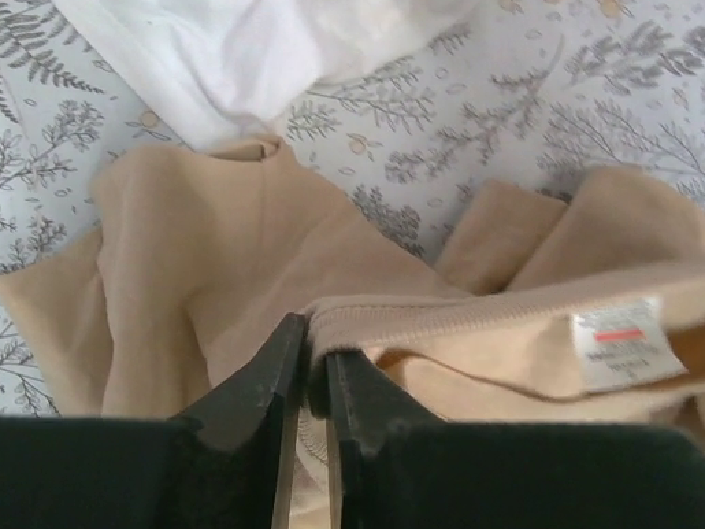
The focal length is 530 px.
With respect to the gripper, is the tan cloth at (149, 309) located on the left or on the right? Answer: Left.
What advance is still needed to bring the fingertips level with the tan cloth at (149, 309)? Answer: ~4.8 cm.
